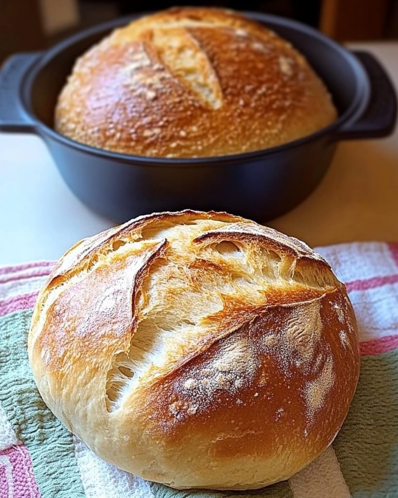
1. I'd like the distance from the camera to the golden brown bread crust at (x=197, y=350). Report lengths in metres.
Its depth is about 0.602 m.
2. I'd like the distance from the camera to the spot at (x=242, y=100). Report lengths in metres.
Its depth is about 0.804 m.
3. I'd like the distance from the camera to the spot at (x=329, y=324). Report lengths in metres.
Its depth is about 0.636 m.
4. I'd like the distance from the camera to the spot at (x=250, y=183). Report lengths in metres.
Its depth is about 0.769 m.
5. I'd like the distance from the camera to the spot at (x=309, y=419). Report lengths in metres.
Its depth is about 0.605 m.
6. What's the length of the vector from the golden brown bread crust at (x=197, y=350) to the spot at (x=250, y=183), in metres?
I get 0.209 m.
